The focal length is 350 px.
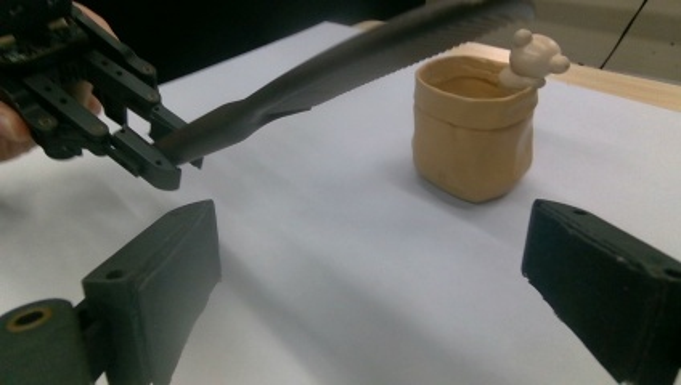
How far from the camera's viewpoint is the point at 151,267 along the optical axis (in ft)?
0.204

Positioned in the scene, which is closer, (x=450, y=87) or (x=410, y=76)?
(x=450, y=87)

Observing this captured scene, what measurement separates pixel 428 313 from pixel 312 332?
63 mm

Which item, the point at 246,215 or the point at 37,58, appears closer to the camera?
the point at 37,58

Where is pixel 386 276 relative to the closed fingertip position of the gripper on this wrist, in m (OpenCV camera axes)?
(0.019, 0.042, 0.096)

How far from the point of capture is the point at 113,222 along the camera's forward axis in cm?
27.0

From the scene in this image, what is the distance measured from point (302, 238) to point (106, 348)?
180mm

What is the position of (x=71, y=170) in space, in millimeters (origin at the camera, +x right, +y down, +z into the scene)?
(-257, -21, 332)

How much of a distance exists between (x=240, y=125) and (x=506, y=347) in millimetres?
167

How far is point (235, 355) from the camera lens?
0.599 ft

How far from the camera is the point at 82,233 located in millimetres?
264

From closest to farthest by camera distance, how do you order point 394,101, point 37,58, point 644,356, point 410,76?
point 644,356 < point 37,58 < point 394,101 < point 410,76

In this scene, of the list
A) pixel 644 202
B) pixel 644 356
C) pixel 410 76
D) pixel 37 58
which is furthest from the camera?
pixel 410 76

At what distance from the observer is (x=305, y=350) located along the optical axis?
0.180m

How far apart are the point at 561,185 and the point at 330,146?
0.184m

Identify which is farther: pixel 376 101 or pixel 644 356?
pixel 376 101

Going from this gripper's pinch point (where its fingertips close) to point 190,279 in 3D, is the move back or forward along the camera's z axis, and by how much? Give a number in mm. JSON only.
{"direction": "back", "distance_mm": 35}

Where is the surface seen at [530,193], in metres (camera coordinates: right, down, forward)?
(0.136, 0.000, 0.246)

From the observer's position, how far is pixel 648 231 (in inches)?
8.31

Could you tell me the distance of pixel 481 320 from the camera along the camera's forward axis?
182 millimetres

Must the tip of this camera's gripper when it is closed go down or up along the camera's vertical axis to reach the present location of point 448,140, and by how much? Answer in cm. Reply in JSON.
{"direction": "up", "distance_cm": 4.2}

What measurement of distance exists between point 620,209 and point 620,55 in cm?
131.3

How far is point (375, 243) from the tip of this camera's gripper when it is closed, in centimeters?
11.9

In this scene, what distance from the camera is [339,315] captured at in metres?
0.193

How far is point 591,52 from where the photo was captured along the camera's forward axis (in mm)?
1226

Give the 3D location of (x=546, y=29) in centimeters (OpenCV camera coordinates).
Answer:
(78.2, -61.5, 130.0)

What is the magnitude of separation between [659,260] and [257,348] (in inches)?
6.78
